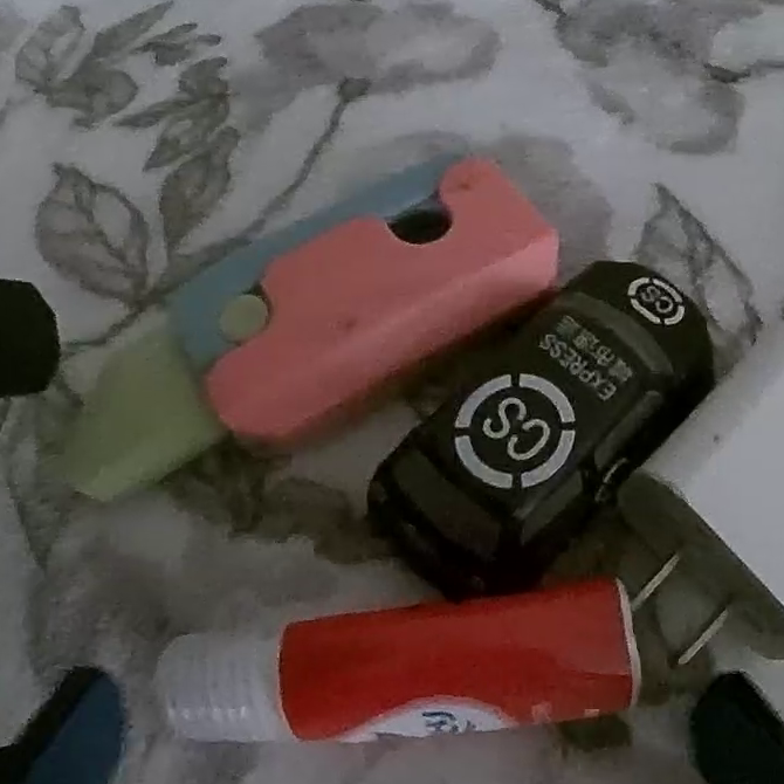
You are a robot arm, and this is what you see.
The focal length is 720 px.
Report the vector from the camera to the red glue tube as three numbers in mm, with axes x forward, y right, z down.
(98, 18, 27)
